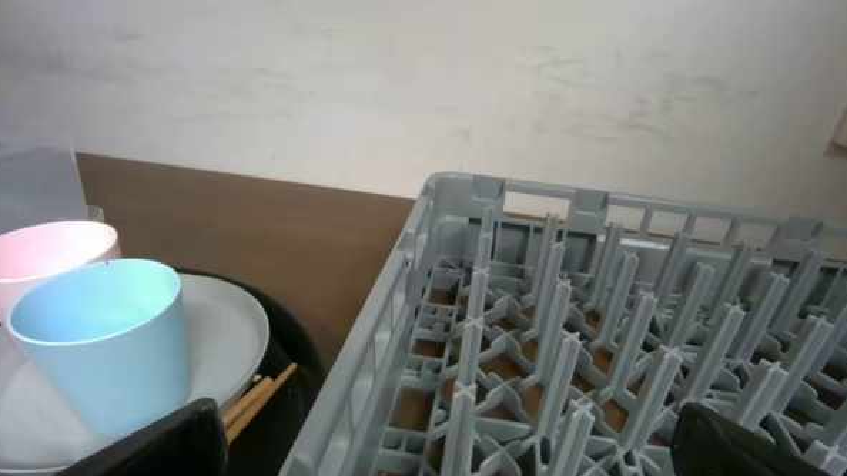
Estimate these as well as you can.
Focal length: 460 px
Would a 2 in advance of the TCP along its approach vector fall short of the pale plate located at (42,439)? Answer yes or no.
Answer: Yes
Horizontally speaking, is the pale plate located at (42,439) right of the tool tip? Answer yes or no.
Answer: No
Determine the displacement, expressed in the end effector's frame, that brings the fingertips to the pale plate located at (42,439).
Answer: Left 9.2 in, then down 5.5 in, then forward 4.9 in
